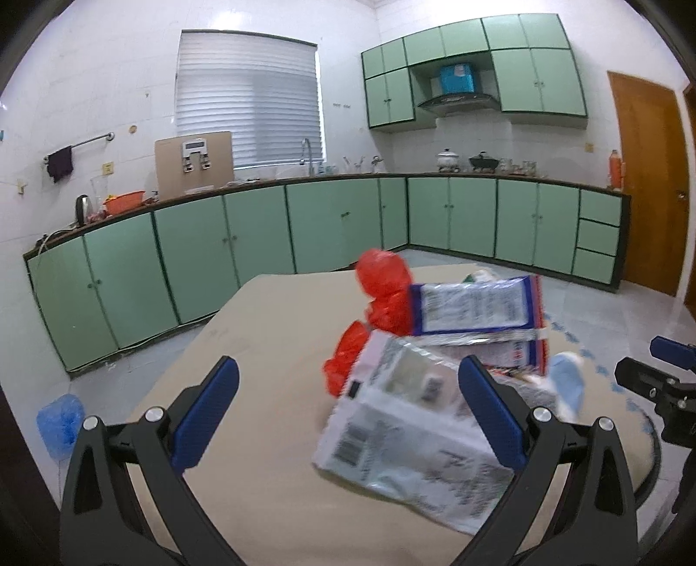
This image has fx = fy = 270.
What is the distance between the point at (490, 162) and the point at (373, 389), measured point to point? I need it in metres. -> My estimate is 2.488 m.
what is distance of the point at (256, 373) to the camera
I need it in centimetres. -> Somewhere near 29.8 cm.
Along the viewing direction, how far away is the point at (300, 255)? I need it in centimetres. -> 185.8 cm or so.
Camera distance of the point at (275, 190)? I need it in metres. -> Approximately 1.601 m.
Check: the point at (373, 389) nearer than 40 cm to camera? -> Yes
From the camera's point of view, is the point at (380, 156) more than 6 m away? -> No
